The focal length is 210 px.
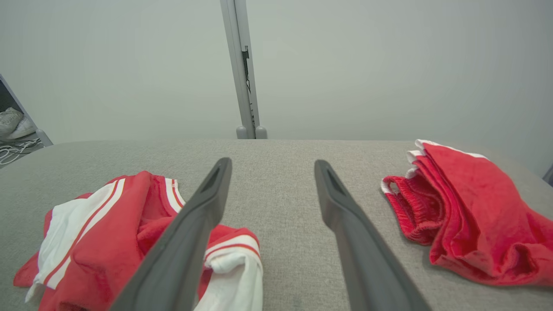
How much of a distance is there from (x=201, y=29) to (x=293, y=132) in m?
0.413

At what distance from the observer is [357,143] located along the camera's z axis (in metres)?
0.401

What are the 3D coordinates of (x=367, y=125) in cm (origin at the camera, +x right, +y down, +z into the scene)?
(29.5, -9.0, 66.7)

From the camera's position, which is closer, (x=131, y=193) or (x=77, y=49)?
(x=131, y=193)

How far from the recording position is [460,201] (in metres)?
0.183

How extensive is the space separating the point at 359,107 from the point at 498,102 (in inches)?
14.72

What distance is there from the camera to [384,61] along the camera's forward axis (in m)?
0.558

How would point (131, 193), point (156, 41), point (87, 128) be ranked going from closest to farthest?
point (131, 193), point (156, 41), point (87, 128)

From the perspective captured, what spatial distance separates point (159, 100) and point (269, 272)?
2.420 feet

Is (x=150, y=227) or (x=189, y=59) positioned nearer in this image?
(x=150, y=227)

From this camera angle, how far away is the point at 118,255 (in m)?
0.165

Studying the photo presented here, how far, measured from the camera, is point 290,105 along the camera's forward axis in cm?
67.5

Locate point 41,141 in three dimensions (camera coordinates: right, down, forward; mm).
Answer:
(-1124, -59, 968)

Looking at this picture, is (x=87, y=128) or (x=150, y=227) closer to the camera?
(x=150, y=227)

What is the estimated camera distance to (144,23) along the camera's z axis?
0.600 meters

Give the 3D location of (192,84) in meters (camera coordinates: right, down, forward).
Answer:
(-0.270, -0.224, 0.686)

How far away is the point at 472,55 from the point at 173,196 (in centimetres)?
74.5

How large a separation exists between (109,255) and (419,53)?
71.3cm

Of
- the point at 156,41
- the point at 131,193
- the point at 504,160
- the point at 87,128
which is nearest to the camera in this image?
the point at 131,193

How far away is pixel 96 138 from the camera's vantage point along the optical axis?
900 mm

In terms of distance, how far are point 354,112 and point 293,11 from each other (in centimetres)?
33.2

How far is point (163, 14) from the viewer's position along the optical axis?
578 millimetres

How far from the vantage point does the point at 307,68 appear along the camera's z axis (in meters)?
0.603
